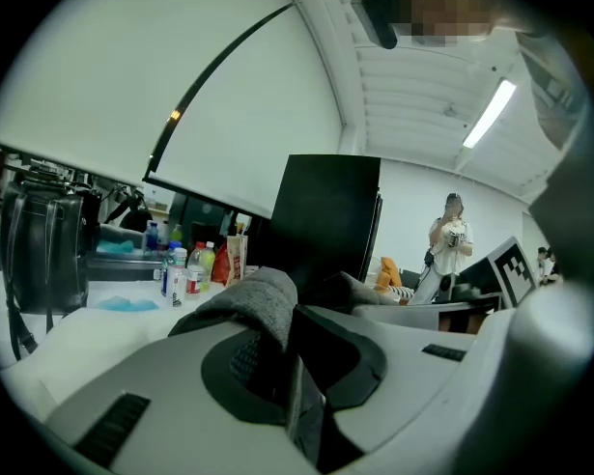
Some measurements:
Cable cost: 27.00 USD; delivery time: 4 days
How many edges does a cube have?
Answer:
A cube has 12 edges.
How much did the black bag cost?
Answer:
The photo can't show what the black bag cost.
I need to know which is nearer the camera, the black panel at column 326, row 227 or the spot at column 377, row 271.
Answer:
black panel at column 326, row 227
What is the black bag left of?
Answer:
The group of bottles
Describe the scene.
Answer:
A wide-angle view shows a bright white room with a gripper in the foreground holding or touching grey fabric. Bottles and a black bag are on the left, and a large dark panel stands in the middle. A person in a light top stands in the background on the right, under a ceiling light.
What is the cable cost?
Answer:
The cable cost is 27.00 USD.
